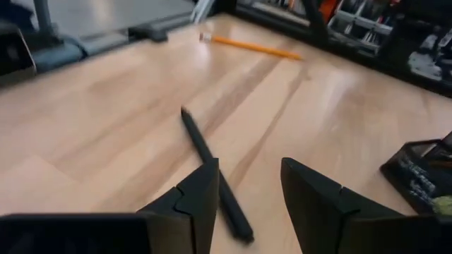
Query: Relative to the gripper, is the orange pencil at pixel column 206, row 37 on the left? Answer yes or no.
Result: Yes.
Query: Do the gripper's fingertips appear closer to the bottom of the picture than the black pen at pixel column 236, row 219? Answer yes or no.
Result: No.
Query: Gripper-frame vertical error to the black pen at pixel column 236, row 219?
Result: Shift 59 millimeters down.
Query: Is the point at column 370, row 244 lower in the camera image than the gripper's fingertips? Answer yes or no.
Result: Yes.
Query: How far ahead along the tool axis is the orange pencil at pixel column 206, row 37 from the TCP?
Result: Estimated 325 millimeters.
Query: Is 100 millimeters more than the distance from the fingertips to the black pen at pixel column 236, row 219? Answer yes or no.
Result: Yes.
